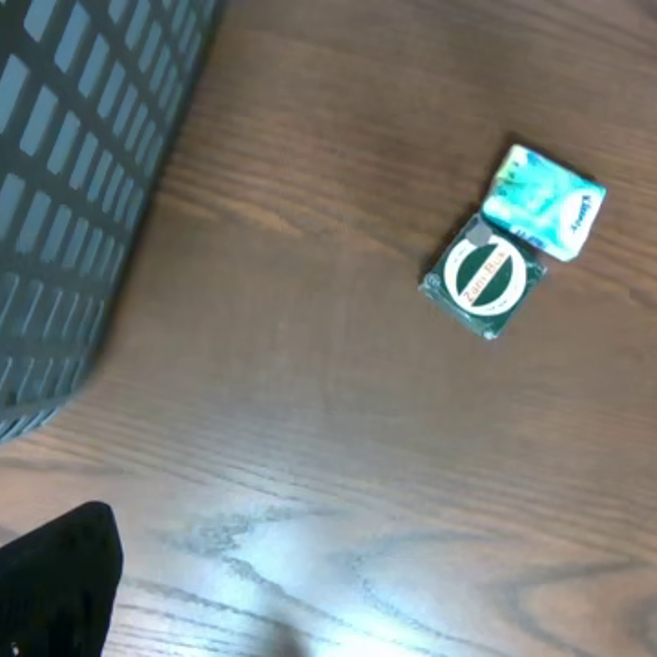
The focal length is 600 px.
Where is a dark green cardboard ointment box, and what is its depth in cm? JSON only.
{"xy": [488, 272], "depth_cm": 40.0}
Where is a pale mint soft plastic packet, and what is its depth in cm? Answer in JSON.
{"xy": [544, 201], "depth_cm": 40.1}
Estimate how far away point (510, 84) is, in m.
0.441
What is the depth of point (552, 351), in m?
0.427
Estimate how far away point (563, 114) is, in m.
0.443
